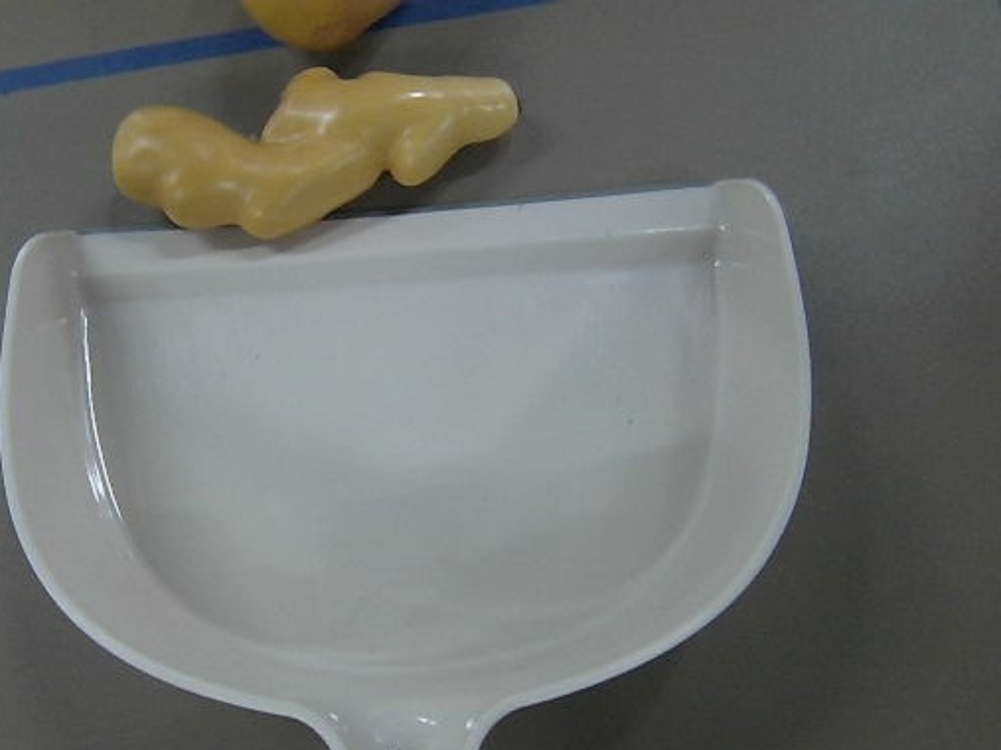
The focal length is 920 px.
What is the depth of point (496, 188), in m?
0.313
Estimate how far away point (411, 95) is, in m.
0.300
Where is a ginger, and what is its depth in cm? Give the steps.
Position in the image: (336, 133)
Opposite edges: (124, 193), (516, 100)
Span in the image = √((516 − 124)² + (193 − 100)²) = 403 px
Actual span ≈ 13.4 cm
Depth = focal length × actual span / span in the image = 920 × 13.4 / 403 = 30.6 cm
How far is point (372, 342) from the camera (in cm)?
30.1
